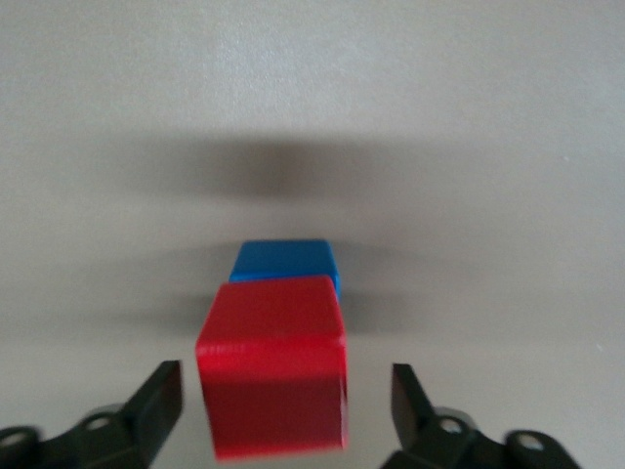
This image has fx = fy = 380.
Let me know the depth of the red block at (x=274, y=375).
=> ~12.4 cm.
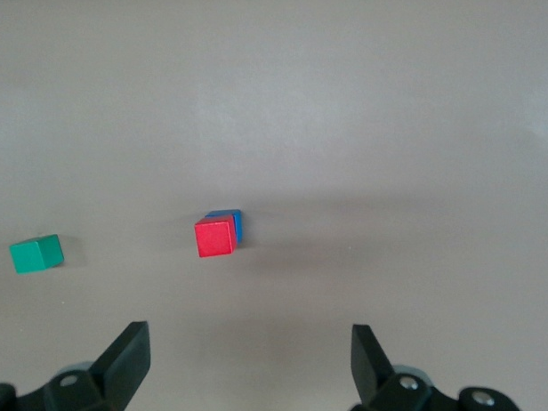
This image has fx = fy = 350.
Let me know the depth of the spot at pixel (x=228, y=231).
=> ~48.3 cm.
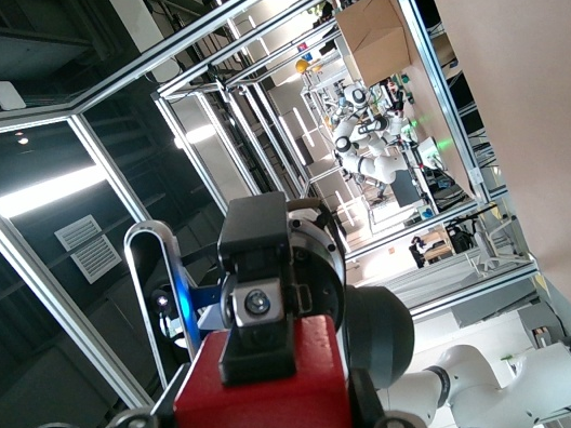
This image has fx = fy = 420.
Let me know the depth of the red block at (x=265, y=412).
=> ~11.3 cm.
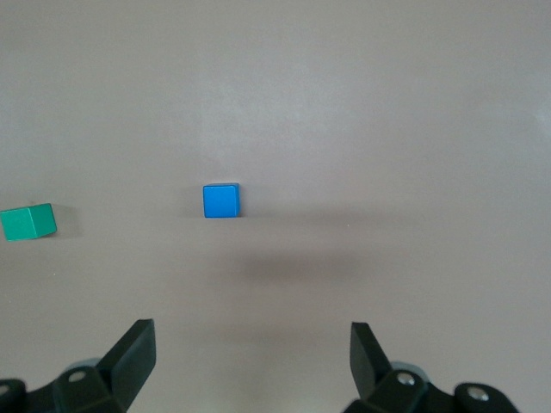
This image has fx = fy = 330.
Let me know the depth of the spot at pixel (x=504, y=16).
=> ~50.8 cm.
